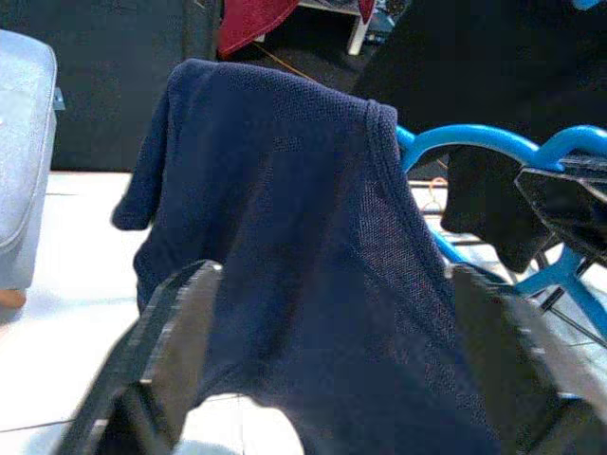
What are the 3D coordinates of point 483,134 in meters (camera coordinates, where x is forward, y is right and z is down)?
(0.138, 0.066, -0.033)

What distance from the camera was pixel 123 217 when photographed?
0.905ft

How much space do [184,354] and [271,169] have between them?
0.444 feet

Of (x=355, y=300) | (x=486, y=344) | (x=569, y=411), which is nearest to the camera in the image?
(x=569, y=411)

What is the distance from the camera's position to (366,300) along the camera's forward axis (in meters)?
0.188

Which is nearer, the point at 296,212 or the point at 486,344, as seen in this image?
the point at 486,344

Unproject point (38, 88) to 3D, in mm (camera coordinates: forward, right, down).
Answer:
(755, -529, -270)

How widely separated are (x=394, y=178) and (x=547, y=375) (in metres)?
0.108

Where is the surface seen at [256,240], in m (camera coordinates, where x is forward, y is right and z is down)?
(0.224, -0.028, 0.010)

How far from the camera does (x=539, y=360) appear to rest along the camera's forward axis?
68 millimetres

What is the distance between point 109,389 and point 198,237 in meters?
0.202

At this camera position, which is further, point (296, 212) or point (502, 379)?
point (296, 212)

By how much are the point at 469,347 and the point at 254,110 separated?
154 mm

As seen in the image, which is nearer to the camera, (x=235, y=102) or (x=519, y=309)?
(x=519, y=309)

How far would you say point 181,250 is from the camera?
10.84 inches

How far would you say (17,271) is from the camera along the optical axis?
2.161 ft

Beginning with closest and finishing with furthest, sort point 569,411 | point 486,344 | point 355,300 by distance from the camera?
1. point 569,411
2. point 486,344
3. point 355,300

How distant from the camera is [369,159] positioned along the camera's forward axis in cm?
16.5

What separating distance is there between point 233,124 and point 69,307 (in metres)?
0.824

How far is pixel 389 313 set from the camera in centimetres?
18.4

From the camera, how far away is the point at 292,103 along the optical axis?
0.603ft

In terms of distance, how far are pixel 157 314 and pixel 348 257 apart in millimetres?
120

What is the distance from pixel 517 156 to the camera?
13.4 centimetres
